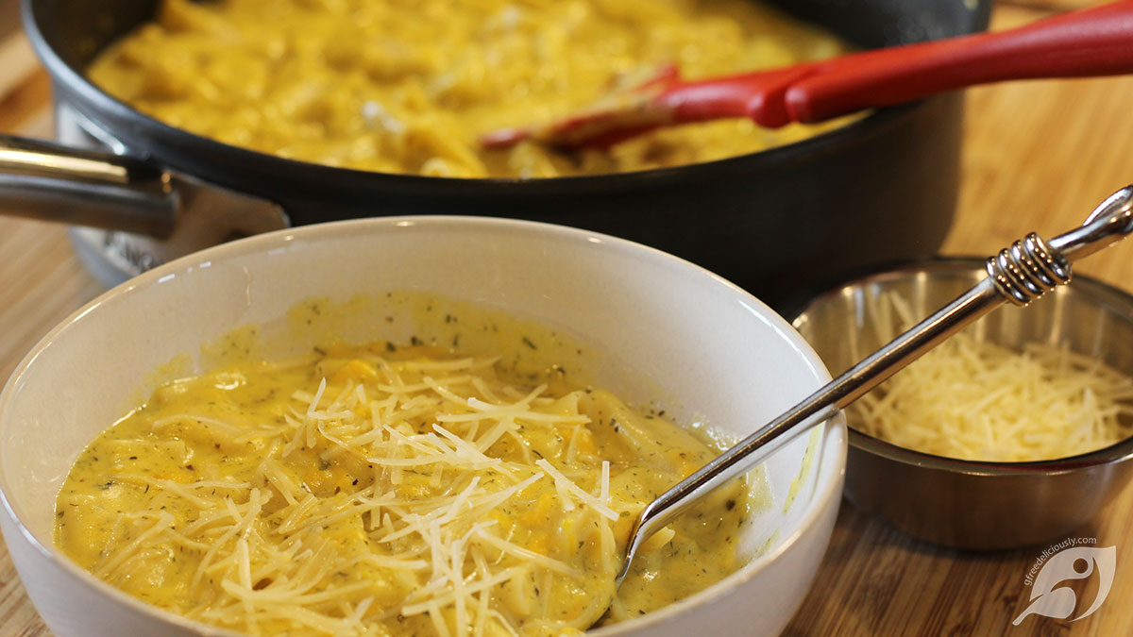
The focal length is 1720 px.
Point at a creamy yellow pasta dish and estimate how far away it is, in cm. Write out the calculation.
Pixel: (390, 500)
Opposite edges: (61, 494), (747, 511)
Apparent size = sqrt((747 - 61)**2 + (511 - 494)**2) = 686 px
Actual size ~ 12.3 cm
Depth = focal length * actual size / apparent size = 1720 * 12.3 / 686 = 30.8 cm
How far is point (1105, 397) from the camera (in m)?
0.386
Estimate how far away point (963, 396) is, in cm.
38.3
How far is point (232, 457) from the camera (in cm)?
32.5
